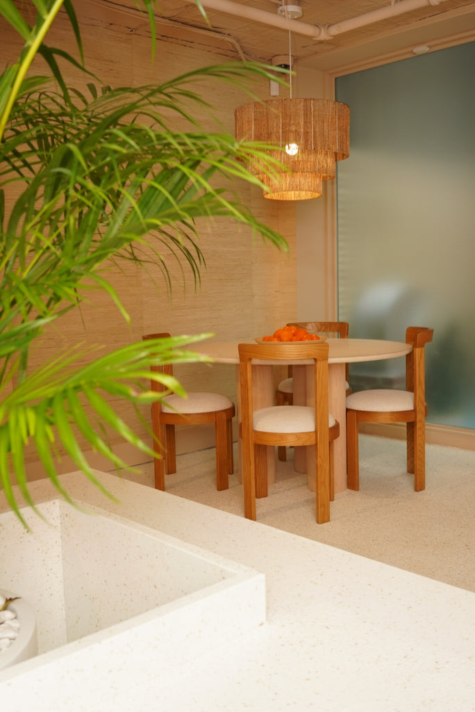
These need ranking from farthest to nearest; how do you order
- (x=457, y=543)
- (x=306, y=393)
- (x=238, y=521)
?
(x=306, y=393) > (x=457, y=543) > (x=238, y=521)

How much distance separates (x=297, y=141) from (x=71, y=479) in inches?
102

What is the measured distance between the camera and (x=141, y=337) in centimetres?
504

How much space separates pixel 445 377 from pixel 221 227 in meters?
2.04

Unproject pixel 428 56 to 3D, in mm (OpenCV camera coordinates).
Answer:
(1398, -2184, 5273)

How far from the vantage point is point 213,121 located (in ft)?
17.9

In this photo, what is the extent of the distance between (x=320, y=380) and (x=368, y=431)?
7.94ft

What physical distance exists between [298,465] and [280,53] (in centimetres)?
321

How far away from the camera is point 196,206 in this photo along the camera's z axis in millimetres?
1060

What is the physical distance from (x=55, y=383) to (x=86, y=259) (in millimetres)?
186

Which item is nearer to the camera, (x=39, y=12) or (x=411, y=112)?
(x=39, y=12)

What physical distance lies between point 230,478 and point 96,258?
11.8 feet

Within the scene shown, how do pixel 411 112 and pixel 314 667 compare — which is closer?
pixel 314 667

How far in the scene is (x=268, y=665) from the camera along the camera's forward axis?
118cm

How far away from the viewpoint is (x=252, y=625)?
50.6 inches

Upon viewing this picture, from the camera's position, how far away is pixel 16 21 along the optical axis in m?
1.00

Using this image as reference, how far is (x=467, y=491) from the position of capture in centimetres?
414

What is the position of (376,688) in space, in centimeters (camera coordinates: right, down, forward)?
(21, 51, 111)

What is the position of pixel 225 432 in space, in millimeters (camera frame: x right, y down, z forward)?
(-73, 461, 4340)

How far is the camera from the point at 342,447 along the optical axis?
421 cm

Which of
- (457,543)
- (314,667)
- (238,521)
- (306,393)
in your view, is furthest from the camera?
(306,393)

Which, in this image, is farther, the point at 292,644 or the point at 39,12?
the point at 292,644

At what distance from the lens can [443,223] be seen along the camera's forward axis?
528 cm
